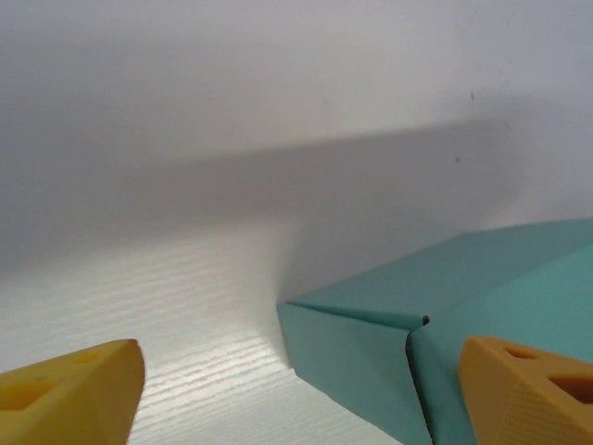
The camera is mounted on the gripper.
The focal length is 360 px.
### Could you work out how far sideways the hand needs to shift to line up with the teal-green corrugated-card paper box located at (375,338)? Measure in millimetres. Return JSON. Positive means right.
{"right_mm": 22}

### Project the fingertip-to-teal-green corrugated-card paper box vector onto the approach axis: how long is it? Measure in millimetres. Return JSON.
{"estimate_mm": 12}

